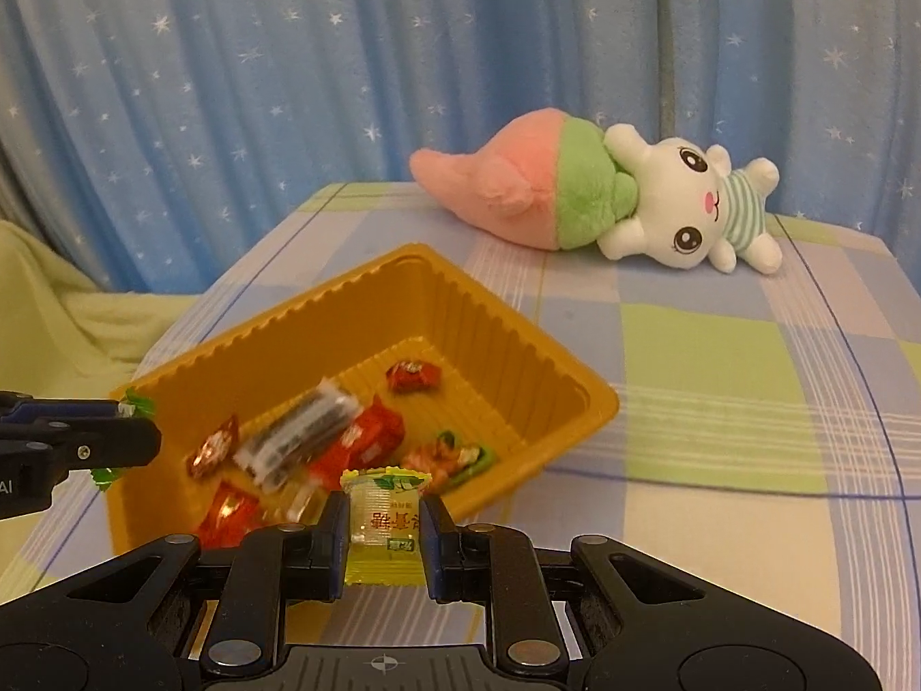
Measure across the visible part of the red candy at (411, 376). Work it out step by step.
Actual size ≈ 3.8 cm
Opposite edges: (386, 376), (440, 376)
Size in pixels = 440 − 386 = 54 px
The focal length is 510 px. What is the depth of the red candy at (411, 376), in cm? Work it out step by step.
Depth = focal length × actual size / size in pixels = 510 × 3.8 / 54 = 35.9 cm
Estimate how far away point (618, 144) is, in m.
0.381
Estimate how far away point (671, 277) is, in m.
0.407
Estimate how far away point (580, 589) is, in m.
0.081
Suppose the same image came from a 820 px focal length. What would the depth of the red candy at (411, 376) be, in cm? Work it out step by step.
Depth = focal length × actual size / size in pixels = 820 × 3.8 / 54 = 57.7 cm
